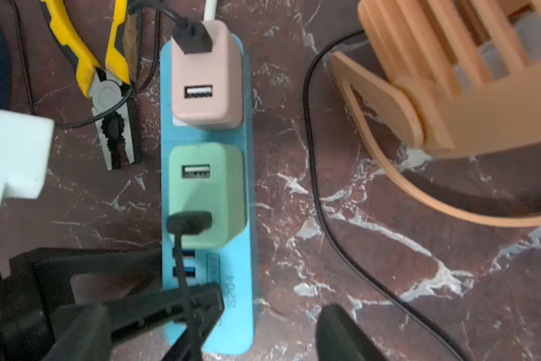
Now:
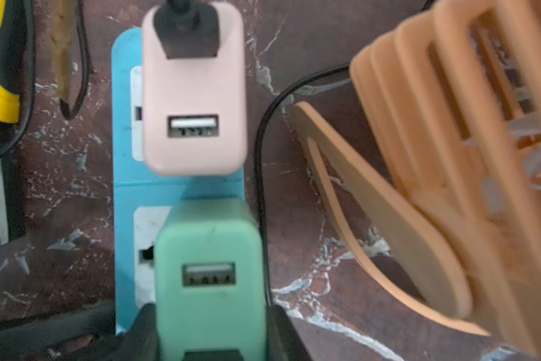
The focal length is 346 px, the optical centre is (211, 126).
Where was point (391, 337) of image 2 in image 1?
[418, 234]
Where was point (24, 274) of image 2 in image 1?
[141, 190]
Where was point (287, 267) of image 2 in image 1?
[332, 181]
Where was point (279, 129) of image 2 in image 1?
[321, 79]
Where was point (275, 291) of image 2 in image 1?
[322, 200]
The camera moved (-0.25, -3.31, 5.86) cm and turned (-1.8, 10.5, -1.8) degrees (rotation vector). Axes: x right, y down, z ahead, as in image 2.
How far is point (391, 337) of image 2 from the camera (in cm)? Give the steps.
Same point in image 1: (418, 234)
Lens distortion: small, but non-square pixels can throw off triangulation
Depth ≈ 14.9 cm
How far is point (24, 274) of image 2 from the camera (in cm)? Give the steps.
Same point in image 1: (141, 190)
Lens distortion: small, but non-square pixels can throw off triangulation
Depth ≈ 15.8 cm
